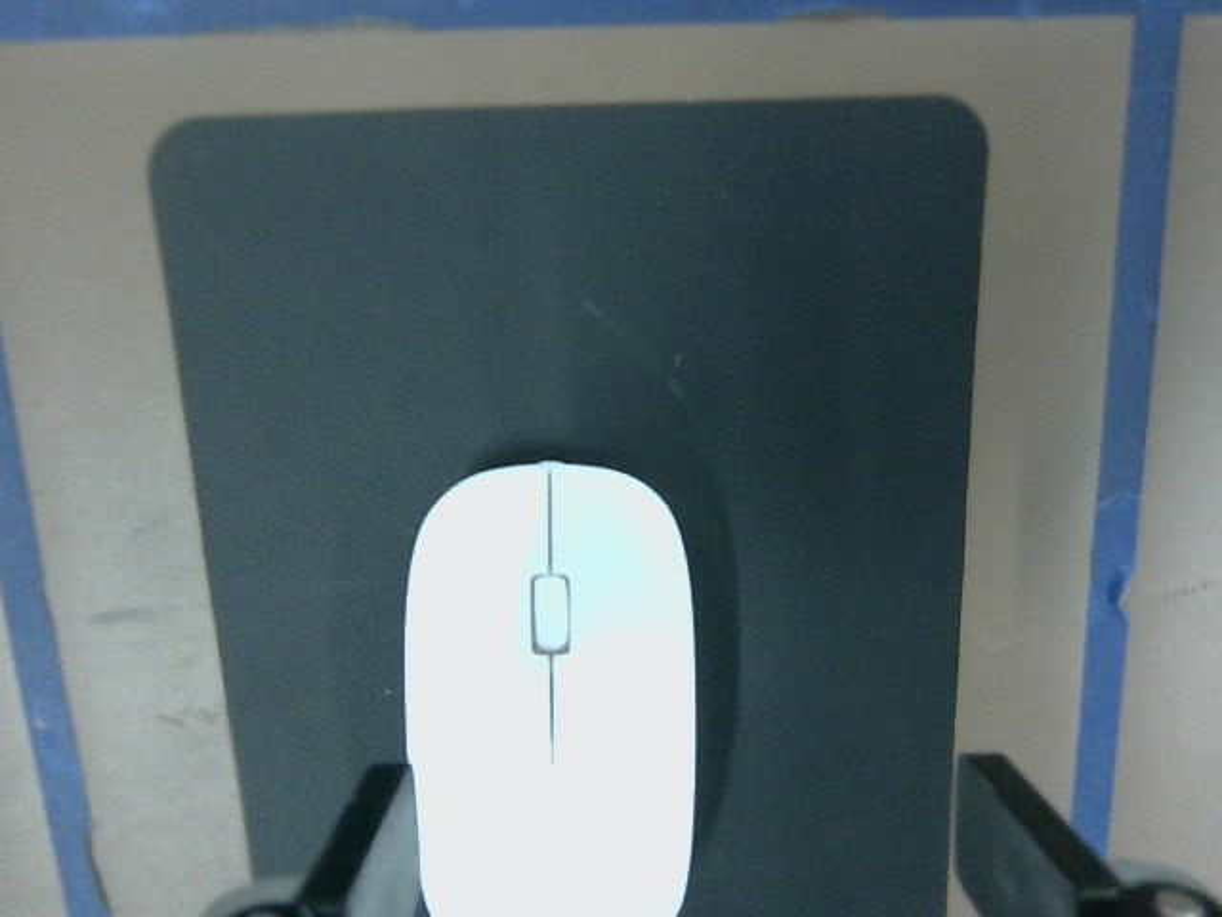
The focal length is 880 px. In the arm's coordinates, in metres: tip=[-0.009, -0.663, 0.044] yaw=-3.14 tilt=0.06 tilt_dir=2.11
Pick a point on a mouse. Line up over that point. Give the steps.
Mouse: pixel (548, 644)
Spot straight below the gripper: (673, 740)
Error right in the image ≈ -0.025 m
Error up in the image ≈ 0.022 m
Image right, in the arm's axes = (cos(yaw), sin(yaw)) = (cos(-3.14), sin(-3.14)) = (-1.000, -0.002)
Image up, in the arm's axes = (-sin(yaw), cos(yaw)) = (0.002, -1.000)
Move = error right · image right + error up · image up = -0.025 · (-1.000, -0.002) + 0.022 · (0.002, -1.000) = (0.025, -0.022) m
Target = tip + move = (-0.009, -0.663) + (0.025, -0.022) = (0.016, -0.685) m
Distance to move = √(0.025² + (-0.022)²) = 0.033 m
Already lined up (within 0.02 m)? 0.033 ≥ 0.02, so no
